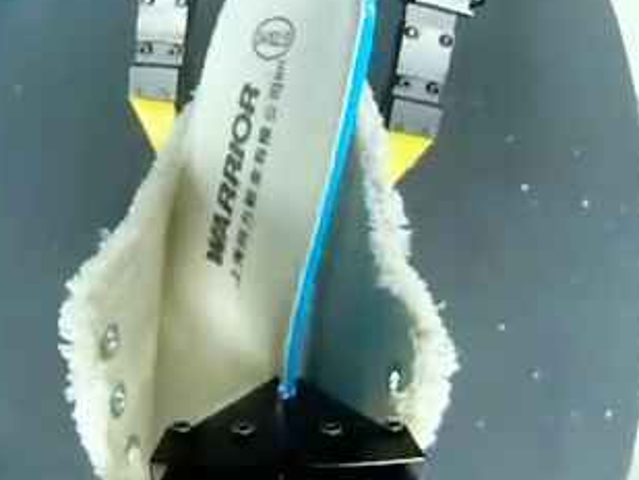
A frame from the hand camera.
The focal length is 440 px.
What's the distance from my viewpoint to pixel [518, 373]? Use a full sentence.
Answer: Pixel [518, 373] has a depth from the camera of 20.1cm.
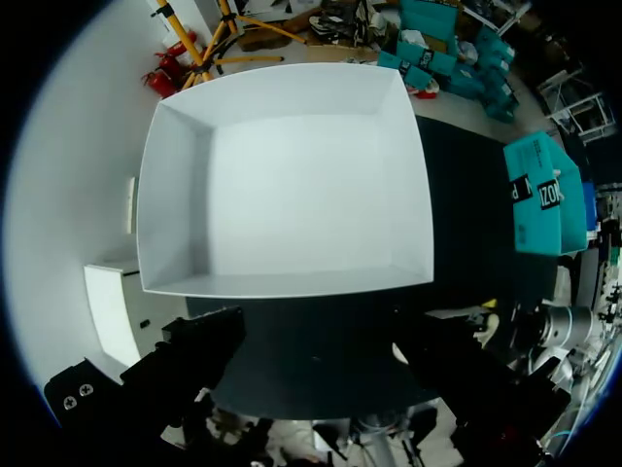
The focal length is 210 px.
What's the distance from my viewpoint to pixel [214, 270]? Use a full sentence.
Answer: Pixel [214, 270] has a depth from the camera of 34.5cm.
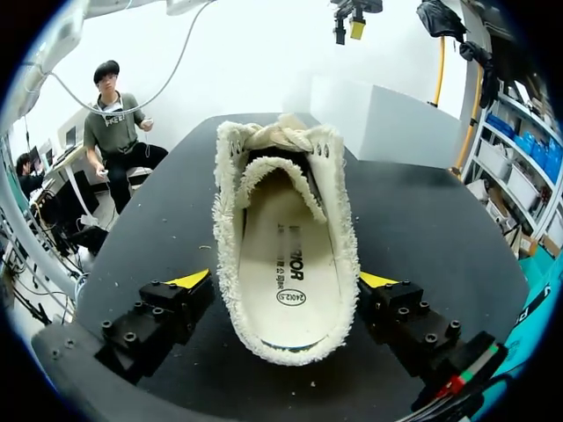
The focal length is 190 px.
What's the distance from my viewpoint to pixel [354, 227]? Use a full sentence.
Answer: Pixel [354, 227] has a depth from the camera of 18.6cm.
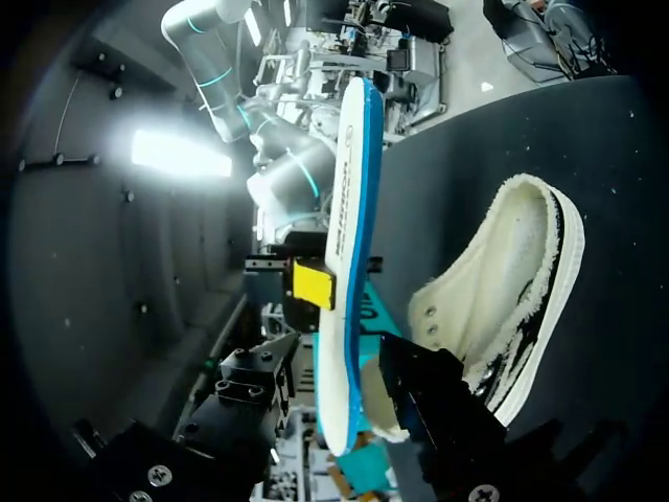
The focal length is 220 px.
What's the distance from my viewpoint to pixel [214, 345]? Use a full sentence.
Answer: Pixel [214, 345] has a depth from the camera of 366.0cm.
